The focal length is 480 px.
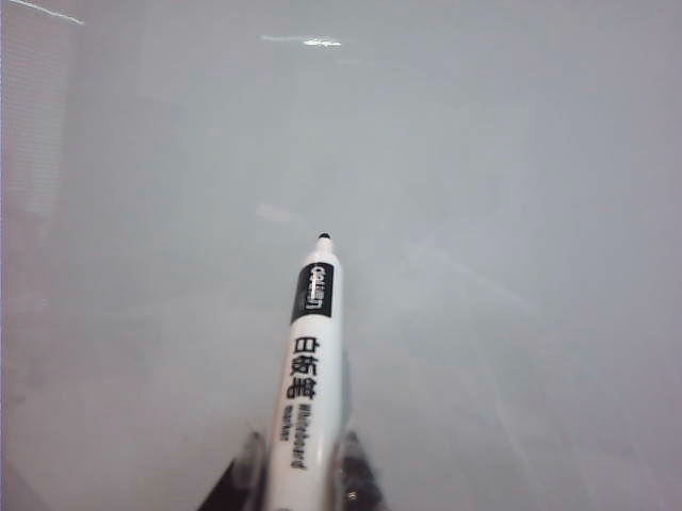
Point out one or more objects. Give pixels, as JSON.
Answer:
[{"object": "glossy board", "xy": [513, 213]}, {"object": "pen", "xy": [308, 361]}]

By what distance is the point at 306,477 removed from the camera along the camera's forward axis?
0.081 m

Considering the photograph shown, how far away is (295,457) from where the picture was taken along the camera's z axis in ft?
0.279
